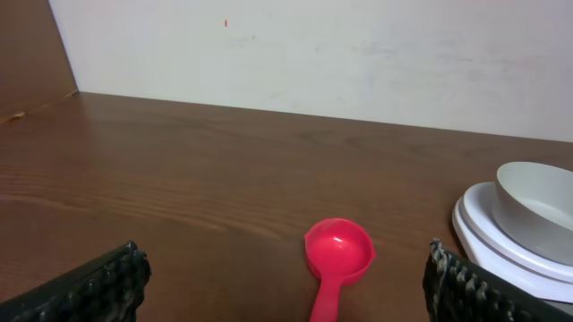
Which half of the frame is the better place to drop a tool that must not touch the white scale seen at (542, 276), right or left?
left
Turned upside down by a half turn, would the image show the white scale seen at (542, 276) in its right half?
no
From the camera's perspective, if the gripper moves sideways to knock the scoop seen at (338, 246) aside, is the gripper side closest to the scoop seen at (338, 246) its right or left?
right
